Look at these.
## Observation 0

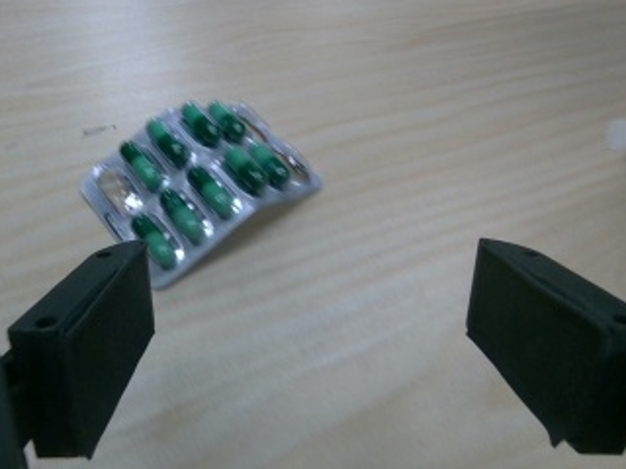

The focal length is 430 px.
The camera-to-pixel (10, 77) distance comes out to 18 centimetres.
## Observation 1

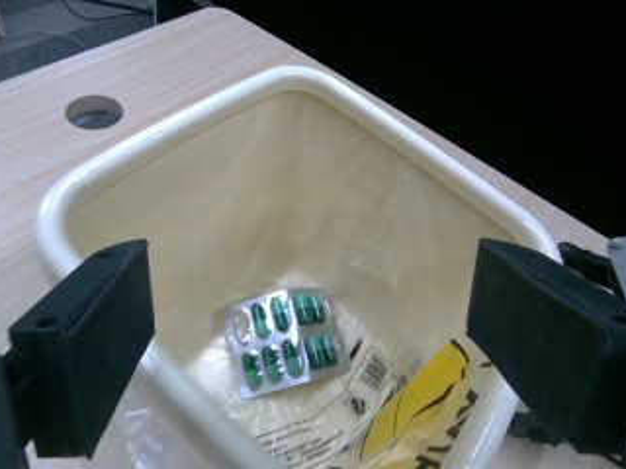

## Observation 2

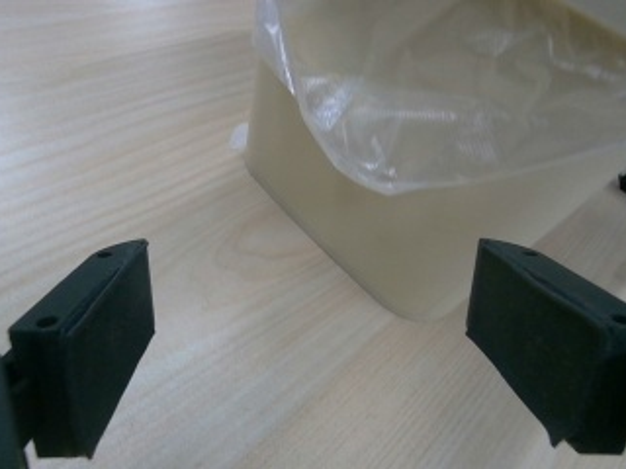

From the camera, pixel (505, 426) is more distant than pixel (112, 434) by 4 centimetres.
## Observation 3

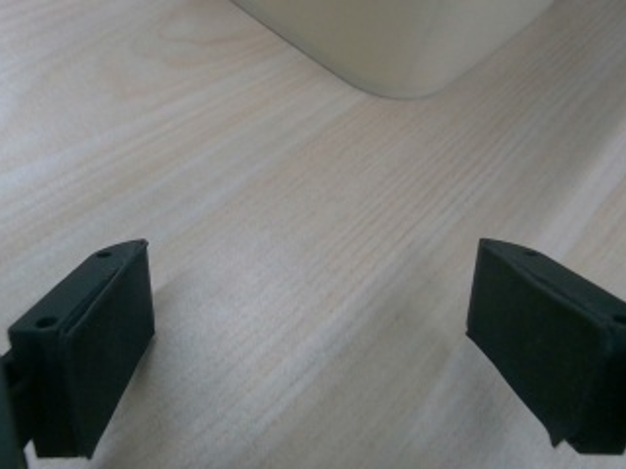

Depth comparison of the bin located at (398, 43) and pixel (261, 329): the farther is the bin located at (398, 43).
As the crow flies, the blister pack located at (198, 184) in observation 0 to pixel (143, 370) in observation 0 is 6 centimetres.
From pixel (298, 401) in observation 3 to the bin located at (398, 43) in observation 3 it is 11 centimetres.
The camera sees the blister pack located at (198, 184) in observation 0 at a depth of 14 centimetres.
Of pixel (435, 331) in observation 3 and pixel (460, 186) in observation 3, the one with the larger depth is pixel (460, 186) in observation 3.
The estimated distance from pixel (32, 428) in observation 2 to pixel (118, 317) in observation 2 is 2 centimetres.
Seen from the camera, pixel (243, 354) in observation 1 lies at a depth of 26 centimetres.
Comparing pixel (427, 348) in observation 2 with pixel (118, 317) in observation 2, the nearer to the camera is pixel (118, 317) in observation 2.
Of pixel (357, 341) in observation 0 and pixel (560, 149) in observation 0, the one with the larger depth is pixel (560, 149) in observation 0.
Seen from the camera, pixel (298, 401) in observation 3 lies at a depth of 10 centimetres.
